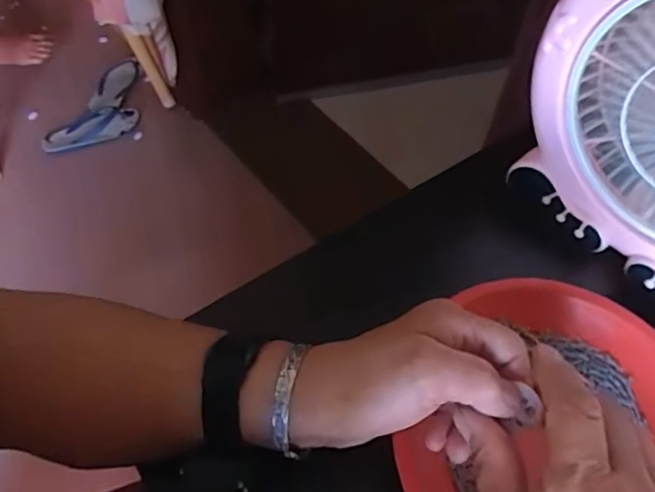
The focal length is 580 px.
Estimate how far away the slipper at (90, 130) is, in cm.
149.3
